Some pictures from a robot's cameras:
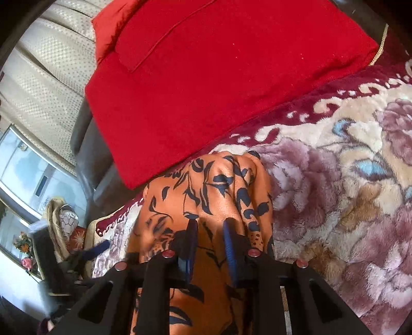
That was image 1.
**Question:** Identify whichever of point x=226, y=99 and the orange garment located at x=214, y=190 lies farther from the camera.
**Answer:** point x=226, y=99

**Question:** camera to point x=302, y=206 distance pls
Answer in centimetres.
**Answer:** approximately 13.4 cm

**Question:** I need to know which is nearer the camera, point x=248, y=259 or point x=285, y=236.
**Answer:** point x=248, y=259

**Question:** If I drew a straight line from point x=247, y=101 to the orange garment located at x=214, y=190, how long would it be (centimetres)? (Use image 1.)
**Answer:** approximately 23.9 cm

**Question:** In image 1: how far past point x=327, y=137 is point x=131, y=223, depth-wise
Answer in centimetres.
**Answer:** approximately 22.4 cm

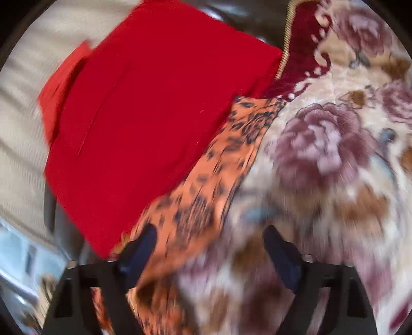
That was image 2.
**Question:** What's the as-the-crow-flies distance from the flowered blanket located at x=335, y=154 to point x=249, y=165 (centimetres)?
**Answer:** approximately 11.8 cm

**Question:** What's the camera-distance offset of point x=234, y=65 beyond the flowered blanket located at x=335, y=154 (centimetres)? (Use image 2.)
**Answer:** approximately 16.8 cm

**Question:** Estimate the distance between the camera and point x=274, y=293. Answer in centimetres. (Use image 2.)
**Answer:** approximately 11.4 cm

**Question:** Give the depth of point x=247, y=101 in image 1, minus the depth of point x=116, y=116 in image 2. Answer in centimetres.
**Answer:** -7.3 cm

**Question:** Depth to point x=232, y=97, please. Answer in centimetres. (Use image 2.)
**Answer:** approximately 31.6 cm

